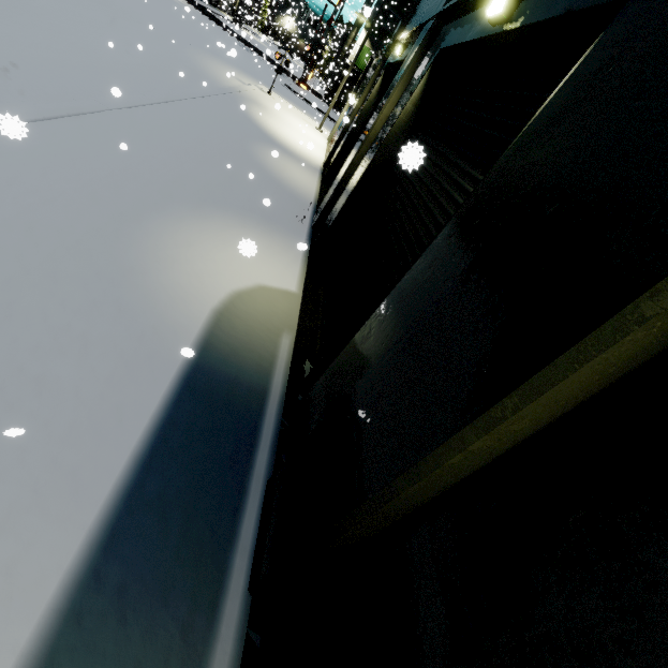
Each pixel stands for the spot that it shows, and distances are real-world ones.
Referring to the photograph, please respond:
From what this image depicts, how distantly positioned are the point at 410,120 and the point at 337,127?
17211mm

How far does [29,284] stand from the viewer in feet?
11.4

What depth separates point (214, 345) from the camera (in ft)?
13.9

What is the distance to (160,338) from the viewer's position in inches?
153

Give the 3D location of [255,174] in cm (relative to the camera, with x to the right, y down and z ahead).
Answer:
(-221, -450, 966)

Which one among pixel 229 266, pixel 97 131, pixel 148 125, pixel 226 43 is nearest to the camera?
pixel 229 266

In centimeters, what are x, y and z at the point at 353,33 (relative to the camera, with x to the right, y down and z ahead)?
(254, -4014, 4575)

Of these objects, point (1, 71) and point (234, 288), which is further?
point (1, 71)

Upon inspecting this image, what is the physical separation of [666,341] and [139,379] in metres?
3.81

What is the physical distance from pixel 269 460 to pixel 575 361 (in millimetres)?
3051

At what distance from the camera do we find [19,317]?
3183mm

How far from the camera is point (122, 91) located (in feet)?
30.5

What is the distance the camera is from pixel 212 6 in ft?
186

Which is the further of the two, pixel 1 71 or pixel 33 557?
pixel 1 71

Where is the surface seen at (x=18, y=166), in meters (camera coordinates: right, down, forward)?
(-4.22, -2.24, 4.60)

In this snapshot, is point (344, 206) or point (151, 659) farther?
point (344, 206)

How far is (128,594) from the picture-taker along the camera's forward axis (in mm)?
2284

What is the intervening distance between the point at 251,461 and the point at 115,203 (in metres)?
4.45

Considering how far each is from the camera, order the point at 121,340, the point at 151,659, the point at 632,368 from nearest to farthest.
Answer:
the point at 632,368 → the point at 151,659 → the point at 121,340

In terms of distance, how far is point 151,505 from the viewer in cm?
271

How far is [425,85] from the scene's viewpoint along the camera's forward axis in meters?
6.33

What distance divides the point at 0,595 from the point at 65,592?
315 mm

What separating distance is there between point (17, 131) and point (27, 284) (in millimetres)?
1505
